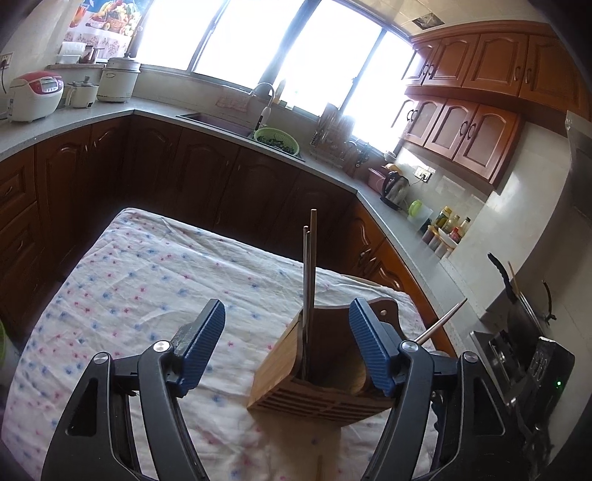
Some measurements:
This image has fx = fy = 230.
Along the camera's viewing axis, the spot at pixel (169,154) is 1.12 metres out.
Along the camera's viewing axis, the spot at pixel (184,409) is 0.19 metres out.
Along the camera's viewing axis, the spot at pixel (172,103) is 1.39 metres out.
Along the camera's viewing axis, the spot at pixel (311,201) is 1.32 metres out.
Along the camera's viewing axis, the spot at pixel (413,90) is 1.26 metres out.
Along the camera's viewing axis, the spot at pixel (225,385) is 0.23 metres out.
